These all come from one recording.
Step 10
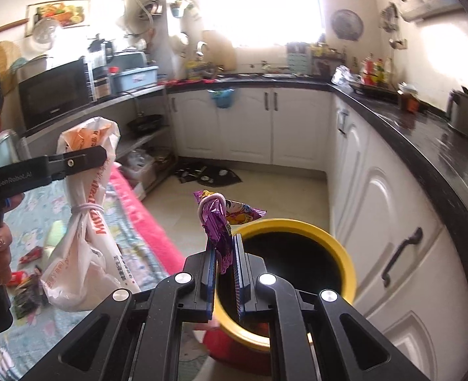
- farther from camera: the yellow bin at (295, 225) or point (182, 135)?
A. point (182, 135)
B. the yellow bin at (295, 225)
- A
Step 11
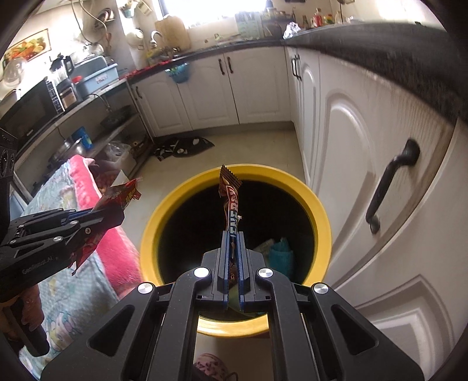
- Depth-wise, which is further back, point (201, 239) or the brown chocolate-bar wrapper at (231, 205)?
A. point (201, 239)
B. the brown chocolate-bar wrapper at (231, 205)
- A
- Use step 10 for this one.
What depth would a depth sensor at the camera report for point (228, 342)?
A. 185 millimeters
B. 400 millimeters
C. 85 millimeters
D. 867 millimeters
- B
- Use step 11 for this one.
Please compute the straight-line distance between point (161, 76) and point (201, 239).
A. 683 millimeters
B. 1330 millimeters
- B
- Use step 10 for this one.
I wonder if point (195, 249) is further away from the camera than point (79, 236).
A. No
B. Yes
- B
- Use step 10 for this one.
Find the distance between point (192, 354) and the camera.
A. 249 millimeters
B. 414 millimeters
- A
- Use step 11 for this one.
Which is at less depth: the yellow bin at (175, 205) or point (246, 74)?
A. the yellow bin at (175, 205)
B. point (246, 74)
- A
